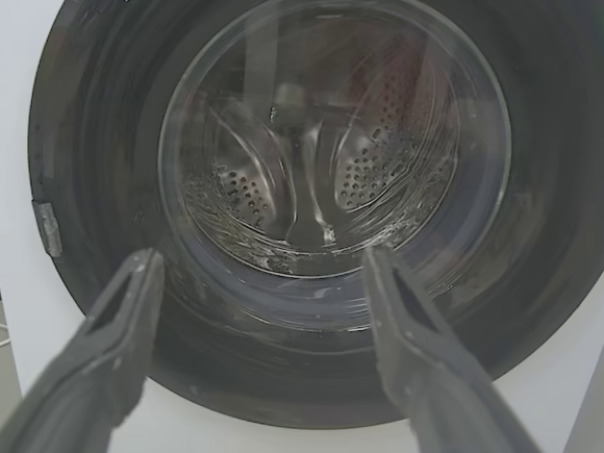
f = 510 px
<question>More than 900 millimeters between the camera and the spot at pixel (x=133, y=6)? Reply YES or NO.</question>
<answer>NO</answer>
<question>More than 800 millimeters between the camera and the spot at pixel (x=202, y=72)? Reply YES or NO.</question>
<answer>NO</answer>
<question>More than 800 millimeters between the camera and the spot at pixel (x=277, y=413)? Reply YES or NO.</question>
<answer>NO</answer>
